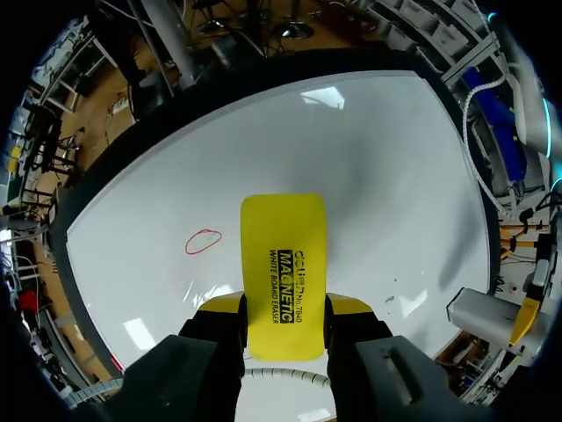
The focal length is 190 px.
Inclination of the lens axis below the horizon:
86°
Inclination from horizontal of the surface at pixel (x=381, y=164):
0°
